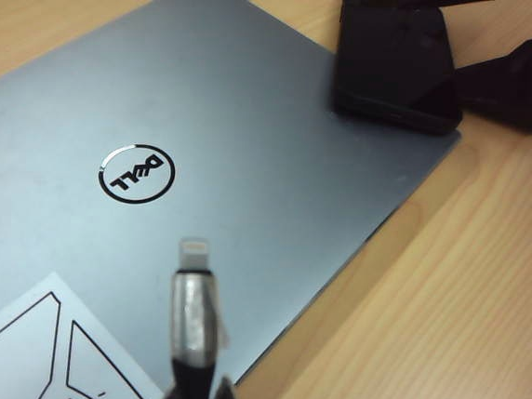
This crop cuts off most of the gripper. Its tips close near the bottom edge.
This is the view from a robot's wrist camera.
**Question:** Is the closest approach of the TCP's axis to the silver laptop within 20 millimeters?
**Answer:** no

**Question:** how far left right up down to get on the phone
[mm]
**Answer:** 104 millimeters right; 34 millimeters up

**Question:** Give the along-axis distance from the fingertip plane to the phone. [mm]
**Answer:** 219 millimeters

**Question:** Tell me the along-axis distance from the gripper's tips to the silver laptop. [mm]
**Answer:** 181 millimeters

